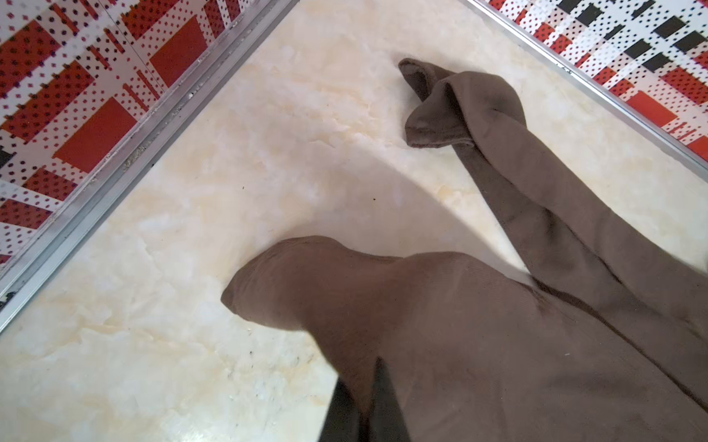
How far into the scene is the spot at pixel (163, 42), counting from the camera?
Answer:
27.9cm.
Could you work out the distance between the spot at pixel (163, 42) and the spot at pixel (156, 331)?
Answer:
25.8cm.
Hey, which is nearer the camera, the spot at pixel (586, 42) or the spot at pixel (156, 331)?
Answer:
The spot at pixel (156, 331).
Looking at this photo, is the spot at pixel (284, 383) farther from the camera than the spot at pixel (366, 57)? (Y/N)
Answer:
N.
